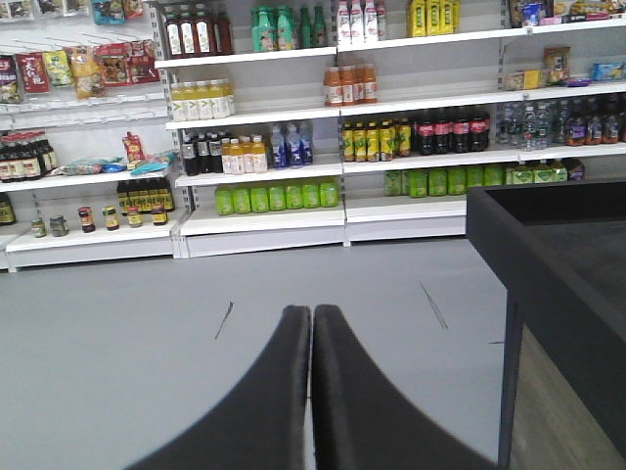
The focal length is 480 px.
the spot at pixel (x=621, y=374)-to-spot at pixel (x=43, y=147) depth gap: 2.22 metres
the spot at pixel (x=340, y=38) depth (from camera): 2.37 metres
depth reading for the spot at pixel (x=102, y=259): 2.66 metres
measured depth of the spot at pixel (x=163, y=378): 1.65 metres
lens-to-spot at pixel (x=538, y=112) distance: 2.46 metres
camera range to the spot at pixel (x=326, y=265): 2.38 metres
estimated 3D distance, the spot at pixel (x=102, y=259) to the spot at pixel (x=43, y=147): 0.70 metres
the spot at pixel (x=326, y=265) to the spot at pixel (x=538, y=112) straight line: 1.32 metres
